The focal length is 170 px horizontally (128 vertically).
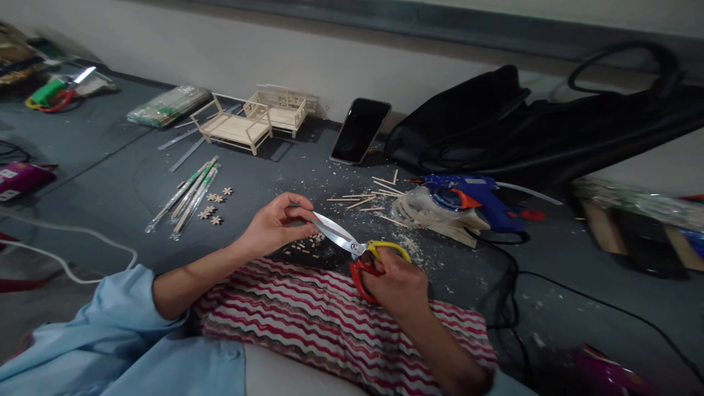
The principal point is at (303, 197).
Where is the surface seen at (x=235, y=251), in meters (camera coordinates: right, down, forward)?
(-0.087, 0.092, 0.221)

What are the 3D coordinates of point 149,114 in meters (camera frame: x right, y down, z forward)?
(-0.391, -0.275, 0.441)

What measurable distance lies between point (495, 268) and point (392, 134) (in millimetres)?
402

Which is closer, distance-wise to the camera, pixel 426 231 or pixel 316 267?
pixel 316 267

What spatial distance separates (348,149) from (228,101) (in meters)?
0.489

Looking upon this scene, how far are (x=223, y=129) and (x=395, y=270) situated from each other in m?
0.486

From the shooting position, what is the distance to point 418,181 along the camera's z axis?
0.792ft

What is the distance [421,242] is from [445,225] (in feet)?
0.236

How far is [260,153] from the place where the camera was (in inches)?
17.01

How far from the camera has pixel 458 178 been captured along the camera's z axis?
0.240 m

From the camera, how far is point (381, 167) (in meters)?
0.420

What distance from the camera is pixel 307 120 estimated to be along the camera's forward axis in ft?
1.619

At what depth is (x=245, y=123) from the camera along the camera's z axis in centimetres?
41.9

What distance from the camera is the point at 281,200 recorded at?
230mm

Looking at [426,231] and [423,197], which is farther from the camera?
[426,231]

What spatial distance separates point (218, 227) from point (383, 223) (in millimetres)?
319

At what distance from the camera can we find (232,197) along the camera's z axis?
14.26 inches

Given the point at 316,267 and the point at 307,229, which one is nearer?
the point at 307,229

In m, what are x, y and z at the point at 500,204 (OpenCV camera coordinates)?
(0.248, 0.013, 0.221)

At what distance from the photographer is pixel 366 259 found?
277mm

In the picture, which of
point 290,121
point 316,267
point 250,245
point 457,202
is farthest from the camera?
point 290,121

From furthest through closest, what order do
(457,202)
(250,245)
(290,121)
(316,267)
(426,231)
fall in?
(290,121), (426,231), (316,267), (457,202), (250,245)

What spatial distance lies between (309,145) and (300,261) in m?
0.360
